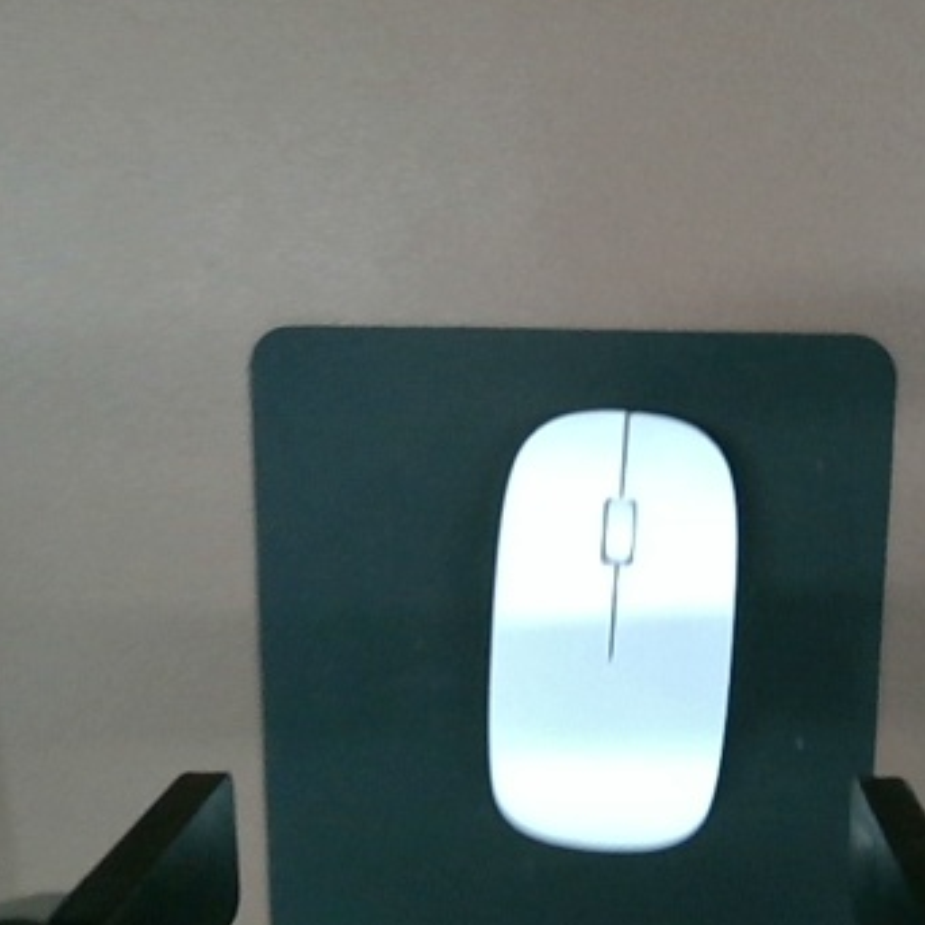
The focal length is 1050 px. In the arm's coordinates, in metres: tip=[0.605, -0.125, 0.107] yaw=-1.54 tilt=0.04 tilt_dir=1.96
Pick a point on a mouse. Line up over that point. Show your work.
Mouse: at (612, 628)
Spot straight below the gripper: (580, 658)
Error right in the picture: about 0.008 m
Error up in the picture: about 0.008 m
Picture right, in the arm's axes = (cos(yaw), sin(yaw)) = (cos(-1.54), sin(-1.54)) = (0.031, -1.000)
Picture up, in the arm's axes = (-sin(yaw), cos(yaw)) = (1.000, 0.031)
Move = error right * picture right + error up * picture up = 0.008 * (0.031, -1.000) + 0.008 * (1.000, 0.031) = (0.008, -0.008) m
New position = tip + move = (0.605, -0.125) + (0.008, -0.008) = (0.613, -0.133) m
Distance to move = sqrt(0.008^2 + (-0.008)^2) = 0.011 m
Lined up already (within 0.02 m)? 0.011 < 0.02, so yes
